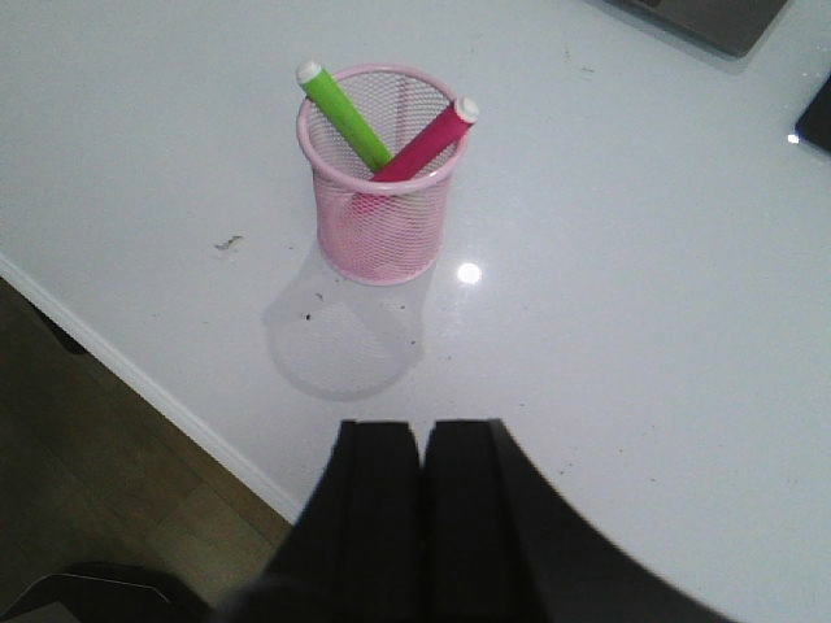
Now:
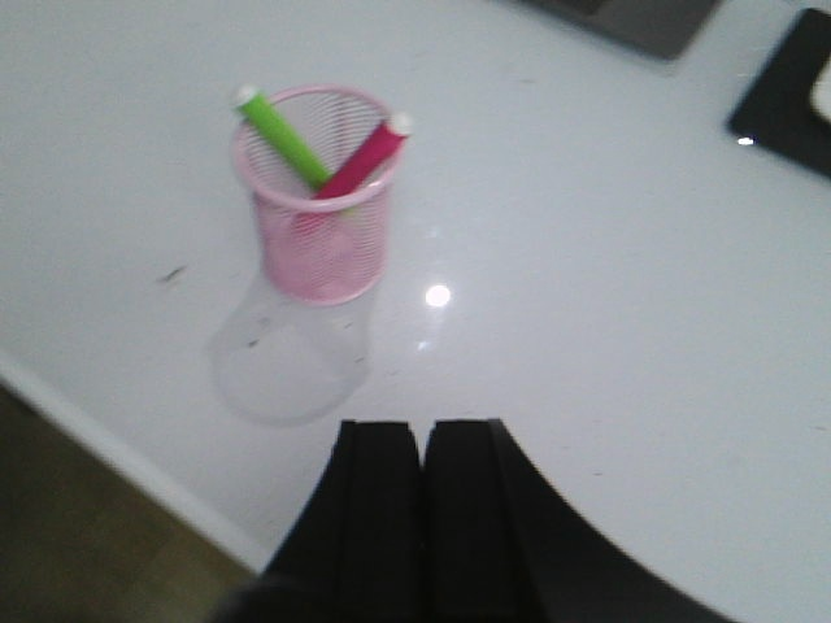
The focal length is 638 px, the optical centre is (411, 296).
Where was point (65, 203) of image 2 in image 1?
[131, 166]
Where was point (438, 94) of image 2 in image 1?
[498, 77]
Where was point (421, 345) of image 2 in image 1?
[474, 333]
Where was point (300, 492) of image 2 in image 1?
hidden
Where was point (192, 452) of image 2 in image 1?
[245, 418]
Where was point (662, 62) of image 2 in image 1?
[730, 59]
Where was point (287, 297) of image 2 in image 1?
[341, 274]
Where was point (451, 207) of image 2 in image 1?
[505, 194]
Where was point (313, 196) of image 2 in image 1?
[373, 178]
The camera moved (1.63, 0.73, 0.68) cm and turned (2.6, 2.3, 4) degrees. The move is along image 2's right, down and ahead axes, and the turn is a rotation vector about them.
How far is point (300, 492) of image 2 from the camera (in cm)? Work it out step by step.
Same point in image 1: hidden, so can't triangulate
Estimated depth ≈ 34.2 cm
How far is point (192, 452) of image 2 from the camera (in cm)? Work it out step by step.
Same point in image 1: (245, 418)
Lens distortion: small
Without the rotation = (245, 418) rotated by (-2.6, -2.3, -4) degrees = (226, 462)
Shift in x = 226 - 192 = 34 px
Pixels from centre = 226 - 411 = -185 px
Depth = (focal length × move right - pixels from centre × move ahead) / shift = (638 × 1.63 - (-185) × 0.68) / 34 = (1039.94 - (-125.8)) / 34 = 1165.74 / 34 = 34.3 cm
